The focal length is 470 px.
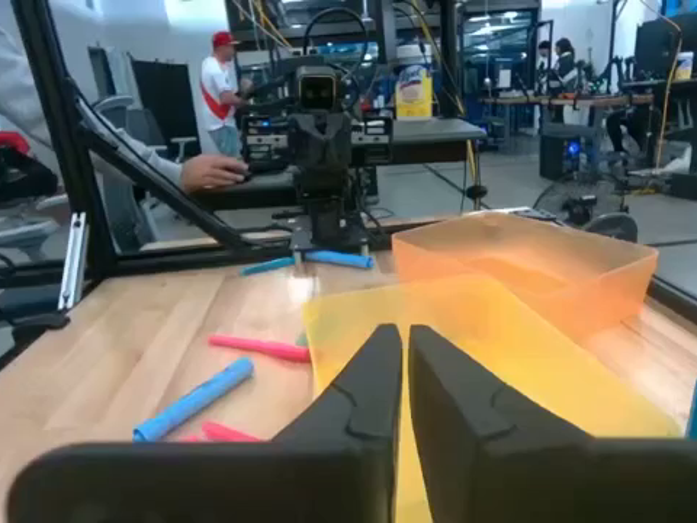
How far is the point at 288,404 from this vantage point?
1.321 feet

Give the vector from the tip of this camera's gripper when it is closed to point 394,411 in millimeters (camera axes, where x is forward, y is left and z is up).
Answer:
(-43, 7, -2)

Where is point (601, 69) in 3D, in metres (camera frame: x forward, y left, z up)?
(4.922, -2.715, 2.058)

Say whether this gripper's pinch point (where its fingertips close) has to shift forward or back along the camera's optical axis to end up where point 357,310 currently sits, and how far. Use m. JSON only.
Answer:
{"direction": "forward", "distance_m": 0.342}

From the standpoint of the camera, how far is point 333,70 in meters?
0.583

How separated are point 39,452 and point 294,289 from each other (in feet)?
1.114

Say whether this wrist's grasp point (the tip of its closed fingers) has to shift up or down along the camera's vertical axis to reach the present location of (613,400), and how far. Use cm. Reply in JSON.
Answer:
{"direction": "down", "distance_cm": 6.9}

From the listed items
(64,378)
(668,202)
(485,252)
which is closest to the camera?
(64,378)

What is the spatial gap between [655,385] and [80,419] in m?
0.491

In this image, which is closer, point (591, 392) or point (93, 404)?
point (591, 392)

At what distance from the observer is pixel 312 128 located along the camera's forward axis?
0.548 m

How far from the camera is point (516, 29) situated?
5.342 meters

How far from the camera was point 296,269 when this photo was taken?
0.719 m

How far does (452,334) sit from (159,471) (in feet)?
1.499

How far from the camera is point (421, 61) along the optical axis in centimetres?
136.1

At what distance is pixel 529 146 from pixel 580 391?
6.244 m

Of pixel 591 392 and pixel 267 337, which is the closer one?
pixel 591 392

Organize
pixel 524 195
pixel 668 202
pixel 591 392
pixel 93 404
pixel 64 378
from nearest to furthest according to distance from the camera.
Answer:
pixel 591 392
pixel 93 404
pixel 64 378
pixel 668 202
pixel 524 195

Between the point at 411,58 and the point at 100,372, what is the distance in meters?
1.197

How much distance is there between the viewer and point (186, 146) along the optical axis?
4.950m

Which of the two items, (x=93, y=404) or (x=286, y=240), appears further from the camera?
(x=286, y=240)

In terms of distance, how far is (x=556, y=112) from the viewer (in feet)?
17.762

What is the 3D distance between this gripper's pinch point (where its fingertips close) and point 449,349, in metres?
0.021

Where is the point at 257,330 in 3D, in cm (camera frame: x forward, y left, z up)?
(54.1, 10.3, -7.9)

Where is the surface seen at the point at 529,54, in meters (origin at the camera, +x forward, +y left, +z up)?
(5.320, -2.082, 2.378)

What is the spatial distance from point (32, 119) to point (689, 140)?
16.614 ft

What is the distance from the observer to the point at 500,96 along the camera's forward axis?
5.503 meters
